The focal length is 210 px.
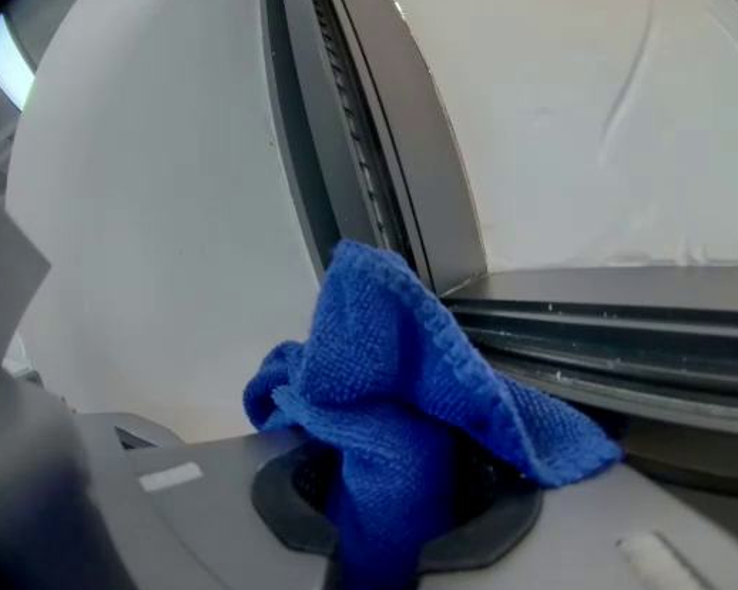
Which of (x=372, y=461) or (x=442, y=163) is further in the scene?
(x=442, y=163)

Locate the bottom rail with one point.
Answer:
(658,348)

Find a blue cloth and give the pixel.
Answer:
[389, 419]

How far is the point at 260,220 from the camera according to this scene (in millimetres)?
163

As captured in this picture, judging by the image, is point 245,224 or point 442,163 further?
point 245,224

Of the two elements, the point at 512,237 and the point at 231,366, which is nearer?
the point at 512,237

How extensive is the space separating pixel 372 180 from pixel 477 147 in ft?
0.250

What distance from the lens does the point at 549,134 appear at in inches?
2.86

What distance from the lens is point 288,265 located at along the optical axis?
0.567 ft

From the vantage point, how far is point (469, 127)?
10.9 cm

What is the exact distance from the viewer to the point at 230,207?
0.154m

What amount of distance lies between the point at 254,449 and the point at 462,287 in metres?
0.128

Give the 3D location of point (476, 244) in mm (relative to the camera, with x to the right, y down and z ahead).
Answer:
(71, -35, 131)

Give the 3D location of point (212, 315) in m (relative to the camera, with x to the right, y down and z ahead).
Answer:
(-0.123, 0.015, 0.154)

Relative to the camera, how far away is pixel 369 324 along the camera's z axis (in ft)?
0.208

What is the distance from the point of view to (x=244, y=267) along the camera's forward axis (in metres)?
0.161

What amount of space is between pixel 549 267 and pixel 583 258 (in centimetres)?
2.1

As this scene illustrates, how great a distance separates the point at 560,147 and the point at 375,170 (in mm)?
96

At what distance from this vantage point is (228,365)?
0.527 feet
